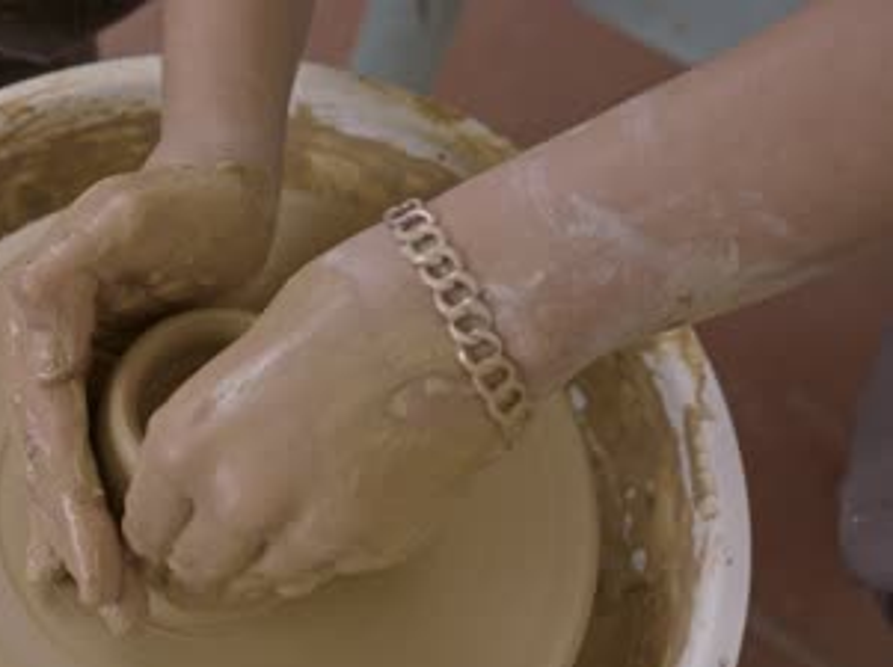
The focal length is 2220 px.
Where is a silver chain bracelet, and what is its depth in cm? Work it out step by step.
Location: (464, 315)
Edge pixels: (404, 203), (520, 431)
Apparent size = sqrt((520 - 404)^2 + (431 - 203)^2) = 256 px
Real size ≈ 7.2 cm
Distance from the camera = focal length * real size / apparent size = 2220 * 7.2 / 256 = 62.4 cm
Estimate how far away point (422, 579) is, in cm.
74.5
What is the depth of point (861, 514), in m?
0.82
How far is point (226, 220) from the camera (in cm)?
71.8
